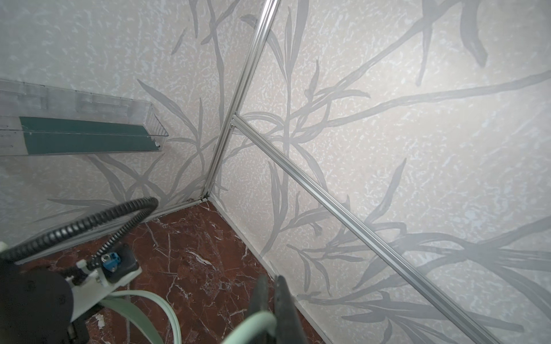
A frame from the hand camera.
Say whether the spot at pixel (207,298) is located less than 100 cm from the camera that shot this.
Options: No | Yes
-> Yes
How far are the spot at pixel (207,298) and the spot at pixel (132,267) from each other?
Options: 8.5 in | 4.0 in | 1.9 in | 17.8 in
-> 17.8 in
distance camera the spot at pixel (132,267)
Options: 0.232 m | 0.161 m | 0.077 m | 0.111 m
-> 0.232 m
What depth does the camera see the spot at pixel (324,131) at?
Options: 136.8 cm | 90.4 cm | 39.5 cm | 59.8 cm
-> 59.8 cm
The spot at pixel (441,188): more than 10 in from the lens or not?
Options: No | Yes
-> Yes
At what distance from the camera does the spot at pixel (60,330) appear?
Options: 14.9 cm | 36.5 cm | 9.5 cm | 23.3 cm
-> 14.9 cm
